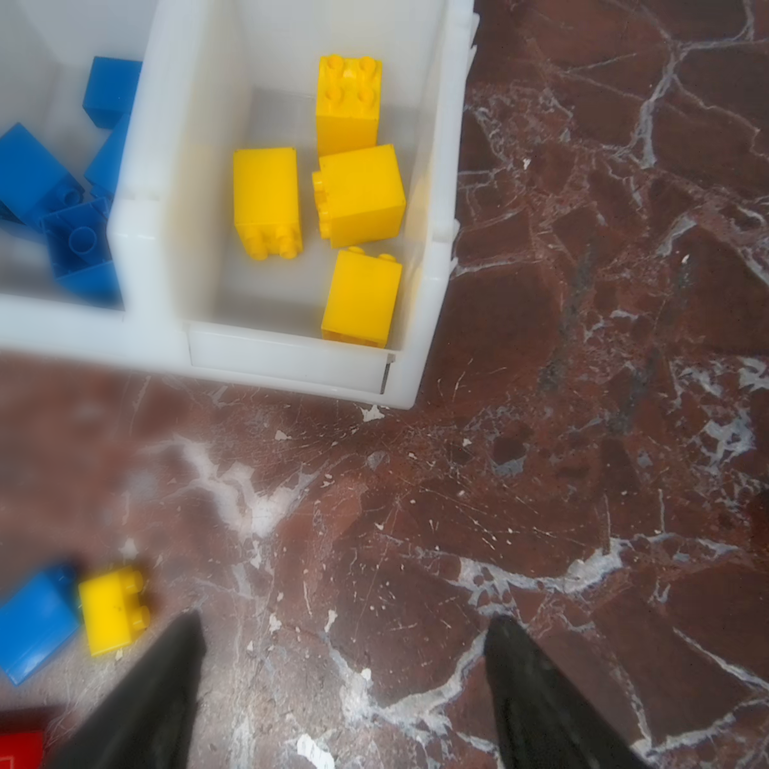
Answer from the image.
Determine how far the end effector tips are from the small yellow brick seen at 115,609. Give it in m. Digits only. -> 0.159
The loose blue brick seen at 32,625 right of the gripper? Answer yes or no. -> No.
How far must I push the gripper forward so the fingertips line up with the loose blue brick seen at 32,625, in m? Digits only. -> 0.075
